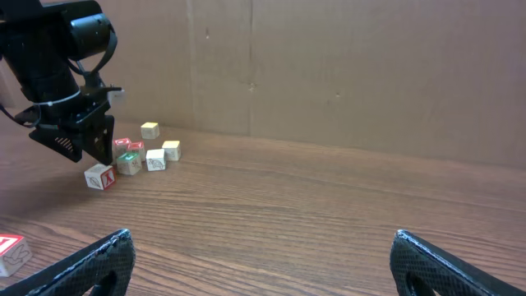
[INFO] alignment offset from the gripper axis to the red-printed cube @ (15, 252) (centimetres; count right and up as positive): [-26.9, -15.3]
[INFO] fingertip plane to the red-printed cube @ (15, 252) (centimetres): 14.2
